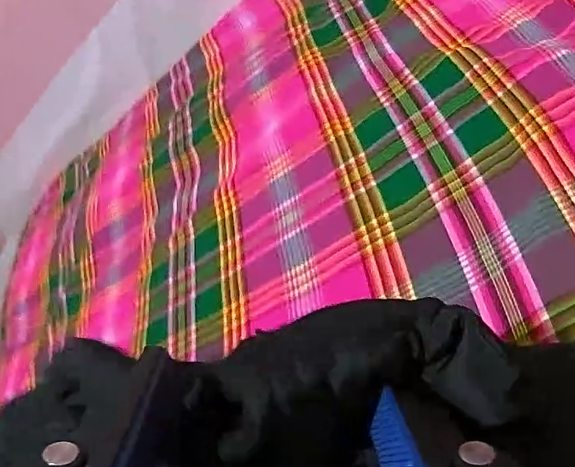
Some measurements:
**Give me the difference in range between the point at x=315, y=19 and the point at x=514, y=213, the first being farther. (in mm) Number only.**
280

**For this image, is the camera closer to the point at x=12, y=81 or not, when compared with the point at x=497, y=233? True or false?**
false

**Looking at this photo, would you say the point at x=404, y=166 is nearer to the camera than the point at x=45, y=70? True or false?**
true

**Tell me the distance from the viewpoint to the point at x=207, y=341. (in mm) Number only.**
418

